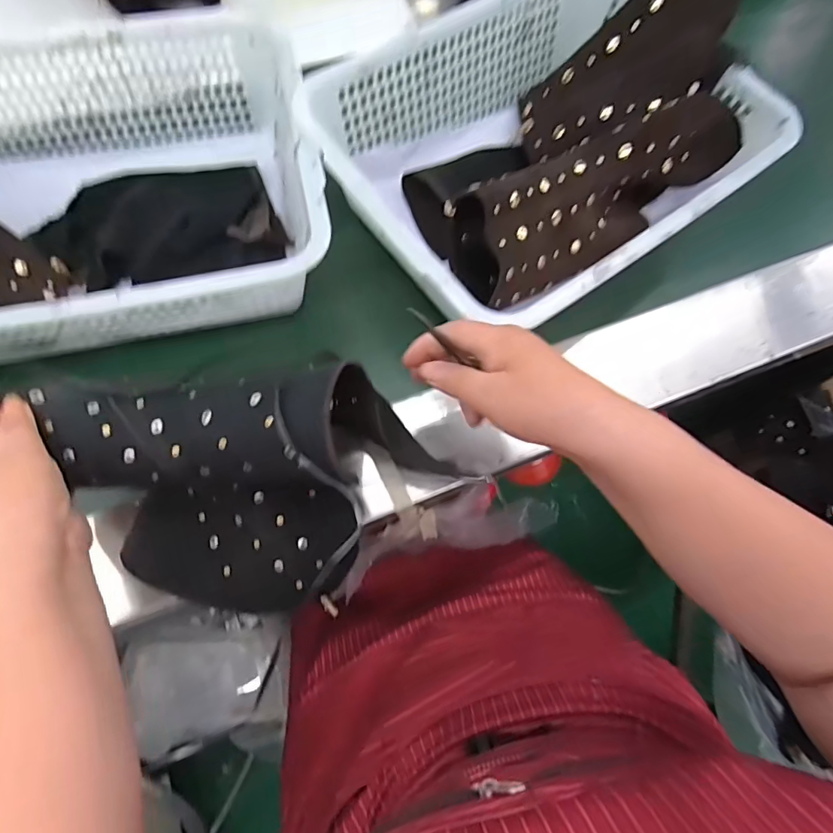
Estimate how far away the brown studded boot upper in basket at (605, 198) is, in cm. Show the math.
Edge pixels: (449, 267), (740, 131)
True span ≈ 30.4 cm
Span in the image = sqrt((740 - 449)^2 + (267 - 131)^2) = 321 px
Focal length ≈ 490 px
Distance = focal length * true span / span in the image = 490 * 30.4 / 321 = 46.4 cm
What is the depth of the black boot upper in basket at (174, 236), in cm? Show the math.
Edge pixels: (26, 239), (269, 199)
True span ≈ 23.7 cm
Span in the image = sqrt((269 - 26)^2 + (239 - 199)^2) = 246 px
Distance = focal length * true span / span in the image = 490 * 23.7 / 246 = 47.2 cm
